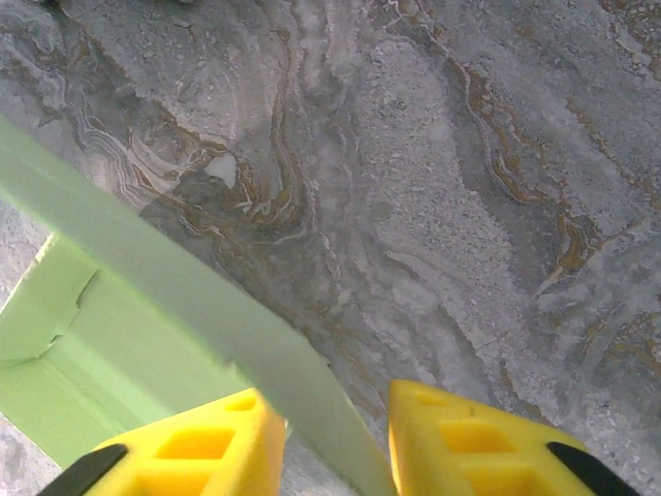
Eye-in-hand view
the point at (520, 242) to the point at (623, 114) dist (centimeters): 8.8
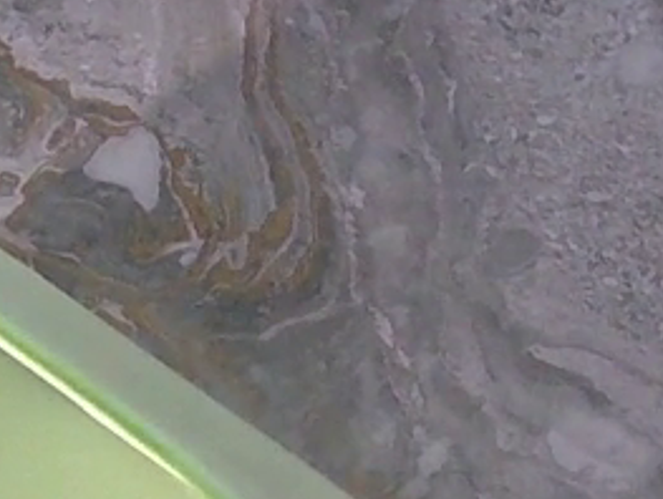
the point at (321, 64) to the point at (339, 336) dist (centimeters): 6.9
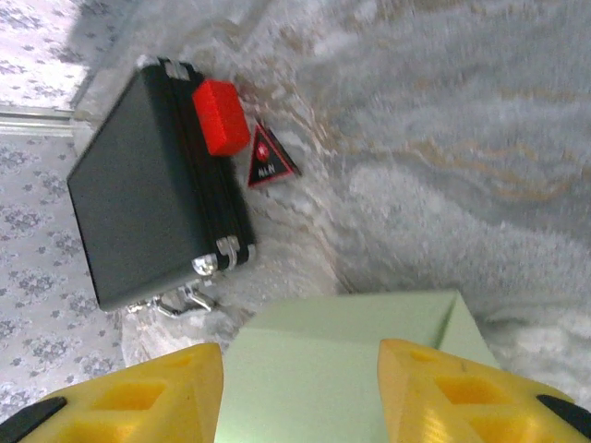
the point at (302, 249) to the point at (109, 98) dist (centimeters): 42.1
